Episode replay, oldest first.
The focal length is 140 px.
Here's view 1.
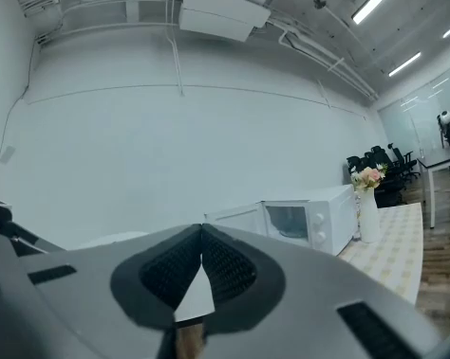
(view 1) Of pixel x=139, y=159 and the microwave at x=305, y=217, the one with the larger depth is pixel x=139, y=159.
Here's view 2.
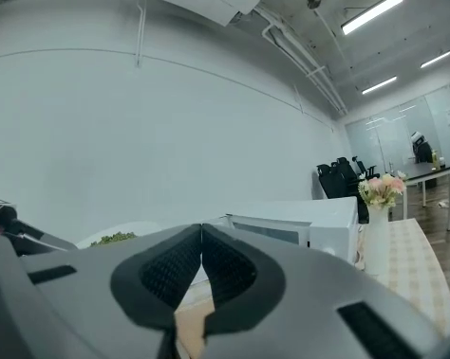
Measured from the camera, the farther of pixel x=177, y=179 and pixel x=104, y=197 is pixel x=177, y=179.
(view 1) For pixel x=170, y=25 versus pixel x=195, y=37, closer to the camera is pixel x=170, y=25.
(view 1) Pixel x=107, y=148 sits 824 mm from the camera.
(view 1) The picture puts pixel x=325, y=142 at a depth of 1884 mm.
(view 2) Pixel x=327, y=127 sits 3347 mm from the camera.
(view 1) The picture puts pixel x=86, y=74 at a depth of 727 mm.
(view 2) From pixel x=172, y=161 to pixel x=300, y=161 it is 1731 mm.
